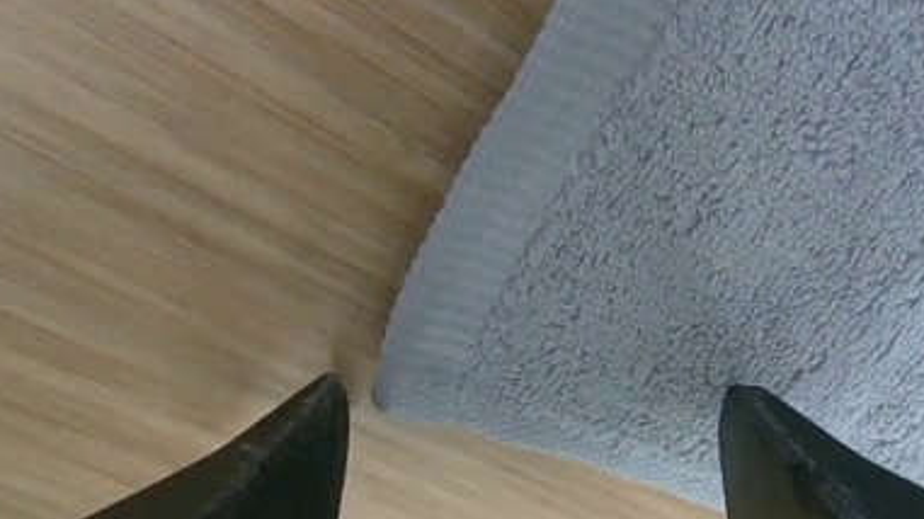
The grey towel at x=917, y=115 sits 71 mm from the gripper's fingertips.
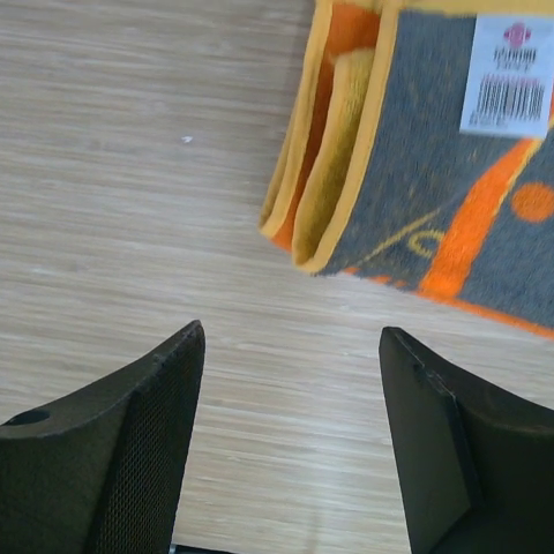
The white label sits 142 mm from the gripper's fingertips.
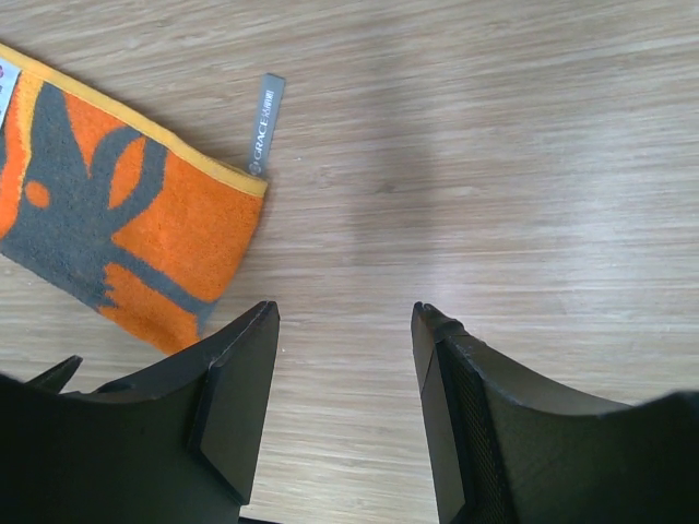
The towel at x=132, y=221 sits 179 mm from the gripper's fingertips.
